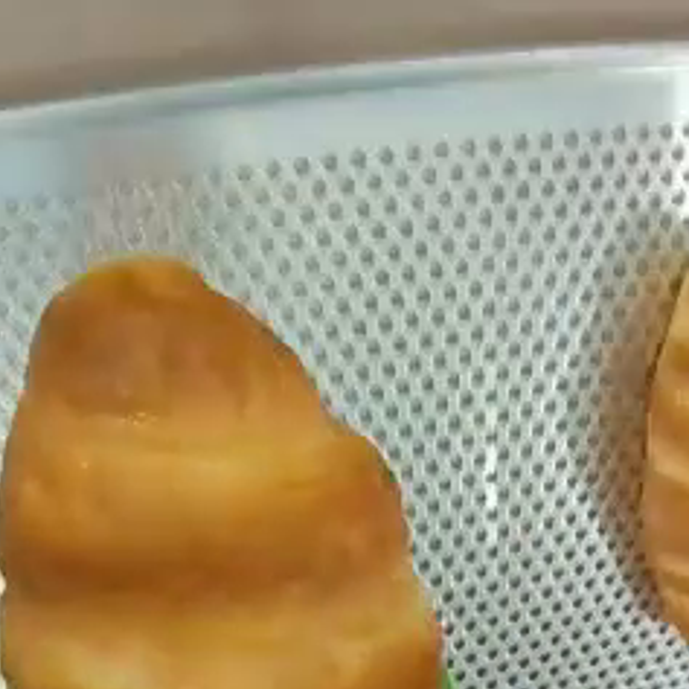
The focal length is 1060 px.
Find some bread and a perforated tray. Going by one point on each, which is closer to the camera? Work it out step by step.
Bread: pixel (216, 620), depth ≈ 10.2 cm
Perforated tray: pixel (469, 231), depth ≈ 30.1 cm
Compare the depths: 10.2 < 30.1
Answer: bread
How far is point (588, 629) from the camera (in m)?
0.364
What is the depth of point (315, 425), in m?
0.111
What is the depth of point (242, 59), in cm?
27.5
